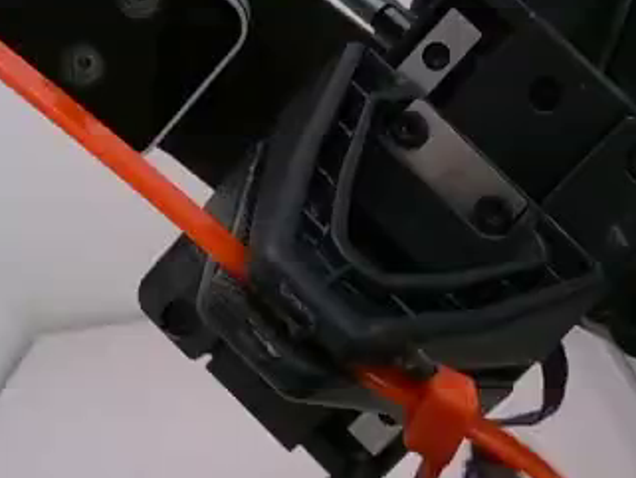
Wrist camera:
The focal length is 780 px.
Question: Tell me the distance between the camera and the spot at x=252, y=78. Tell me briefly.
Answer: Estimated at 18 centimetres.

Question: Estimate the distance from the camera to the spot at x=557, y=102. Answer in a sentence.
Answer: I'd say 16 centimetres.

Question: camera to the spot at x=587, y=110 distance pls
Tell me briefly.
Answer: About 15 centimetres.

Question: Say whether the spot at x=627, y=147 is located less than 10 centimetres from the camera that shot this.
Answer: no

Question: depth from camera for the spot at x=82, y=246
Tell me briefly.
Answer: Roughly 101 centimetres.

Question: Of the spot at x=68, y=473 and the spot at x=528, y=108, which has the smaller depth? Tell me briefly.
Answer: The spot at x=528, y=108.

